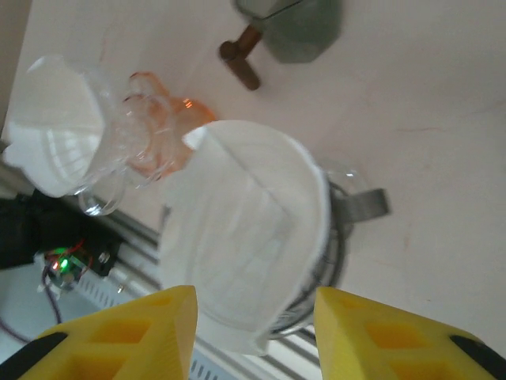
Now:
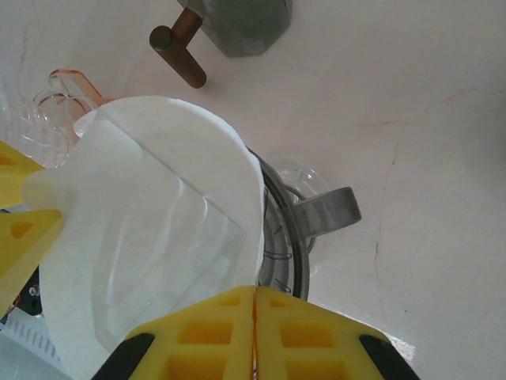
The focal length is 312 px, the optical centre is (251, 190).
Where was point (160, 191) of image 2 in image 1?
[232, 183]
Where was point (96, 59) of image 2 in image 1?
[164, 61]
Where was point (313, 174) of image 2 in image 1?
[354, 173]
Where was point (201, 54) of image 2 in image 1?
[257, 60]
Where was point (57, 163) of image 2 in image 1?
[138, 153]
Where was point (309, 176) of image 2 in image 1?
[350, 174]
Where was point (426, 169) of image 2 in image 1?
[459, 173]
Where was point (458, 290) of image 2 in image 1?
[480, 286]
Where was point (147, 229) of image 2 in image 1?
[220, 210]
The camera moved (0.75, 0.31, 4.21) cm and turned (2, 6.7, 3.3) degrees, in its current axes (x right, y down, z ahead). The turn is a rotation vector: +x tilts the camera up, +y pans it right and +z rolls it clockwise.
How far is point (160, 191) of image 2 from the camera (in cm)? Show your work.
Match in image 1: (232, 183)
Lens distortion: small
With the camera's turn undone = (232, 183) rotated by (-2, -6.7, -3.3) degrees = (195, 196)
Shift in x = 195 - 160 = 35 px
Pixels from centre = 195 - 251 = -56 px
Depth = (focal length · move right - pixels from centre · move ahead) / shift = (312 · 0.75 - (-56) · 4.21) / 35 = (234 - (-235.76)) / 35 = 469.76 / 35 = 13.4 cm
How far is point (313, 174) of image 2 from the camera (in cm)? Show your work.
Match in image 1: (354, 173)
Lens distortion: small
With the camera's turn undone = (354, 173) rotated by (-2, -6.7, -3.3) degrees = (314, 180)
Shift in y = 180 - 174 = 6 px, too small to triangulate
Depth by eye ≈ 28.4 cm
